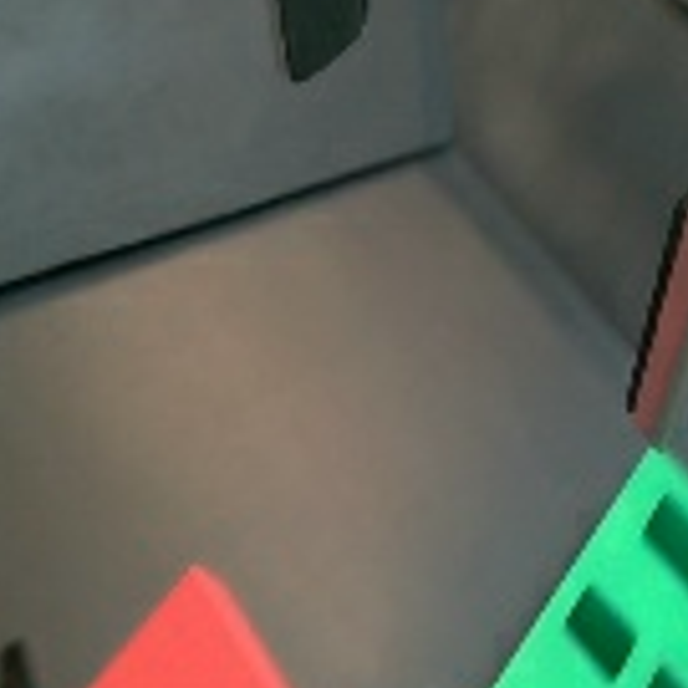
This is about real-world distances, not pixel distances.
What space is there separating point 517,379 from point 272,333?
15.3 cm

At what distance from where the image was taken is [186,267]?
449 millimetres

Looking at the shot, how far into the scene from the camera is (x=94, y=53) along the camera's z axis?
0.428 meters

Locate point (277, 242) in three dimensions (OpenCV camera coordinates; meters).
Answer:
(-0.038, -0.046, 0.485)

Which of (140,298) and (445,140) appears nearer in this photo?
(140,298)

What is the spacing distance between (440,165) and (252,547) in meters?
0.306

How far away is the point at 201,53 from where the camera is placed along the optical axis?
469 mm

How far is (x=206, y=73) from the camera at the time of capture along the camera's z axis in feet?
1.541

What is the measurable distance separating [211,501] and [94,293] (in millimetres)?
109

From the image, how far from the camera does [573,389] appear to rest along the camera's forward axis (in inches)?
19.52

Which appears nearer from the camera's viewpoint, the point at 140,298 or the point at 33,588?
the point at 33,588

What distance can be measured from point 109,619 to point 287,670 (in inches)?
2.86

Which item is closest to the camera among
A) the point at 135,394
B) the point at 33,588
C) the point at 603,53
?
the point at 33,588

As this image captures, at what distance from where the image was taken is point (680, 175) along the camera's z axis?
19.85 inches

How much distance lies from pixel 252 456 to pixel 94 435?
2.80 inches

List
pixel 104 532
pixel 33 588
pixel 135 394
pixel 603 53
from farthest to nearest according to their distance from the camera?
pixel 603 53, pixel 135 394, pixel 104 532, pixel 33 588

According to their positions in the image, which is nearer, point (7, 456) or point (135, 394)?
point (7, 456)

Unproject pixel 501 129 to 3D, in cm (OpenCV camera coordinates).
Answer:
(11.8, -12.0, 58.5)

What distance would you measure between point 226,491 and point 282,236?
0.501ft

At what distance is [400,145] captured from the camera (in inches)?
22.40

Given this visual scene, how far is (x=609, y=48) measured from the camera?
52.8 cm

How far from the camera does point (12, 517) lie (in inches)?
13.36

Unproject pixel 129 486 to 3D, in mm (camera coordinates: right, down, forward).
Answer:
(-93, 47, 362)
